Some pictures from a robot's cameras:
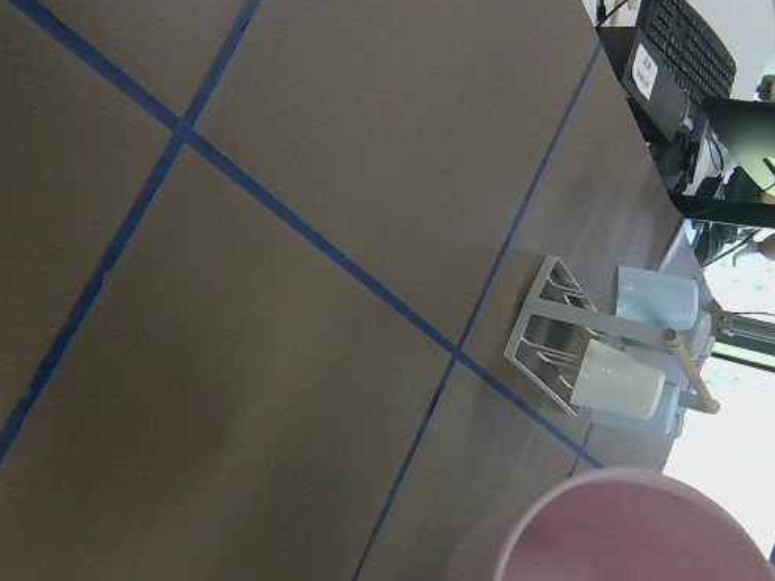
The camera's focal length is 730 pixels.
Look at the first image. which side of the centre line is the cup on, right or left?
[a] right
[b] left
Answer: [a]
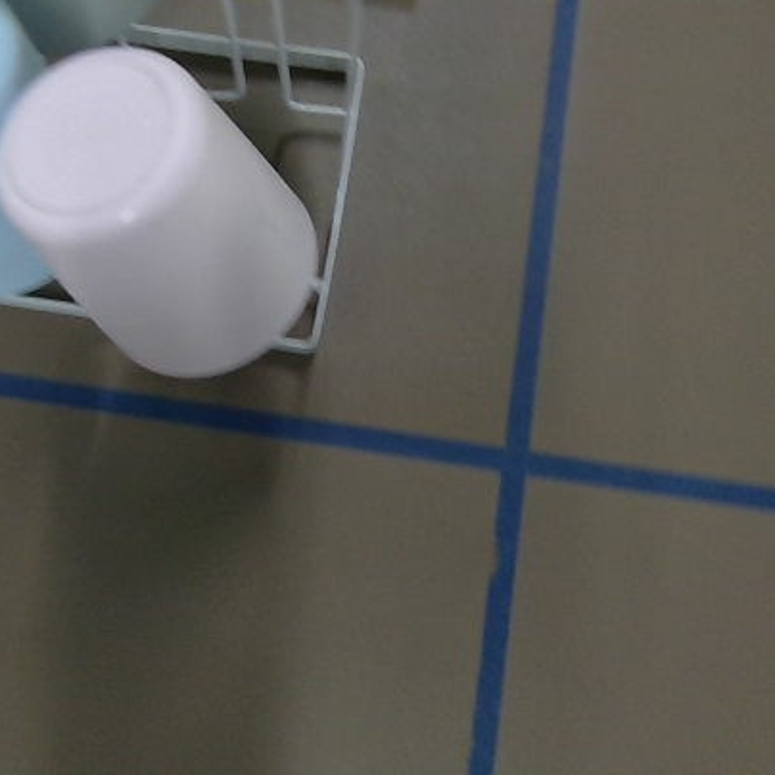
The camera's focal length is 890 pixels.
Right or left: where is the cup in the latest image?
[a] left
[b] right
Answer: [a]
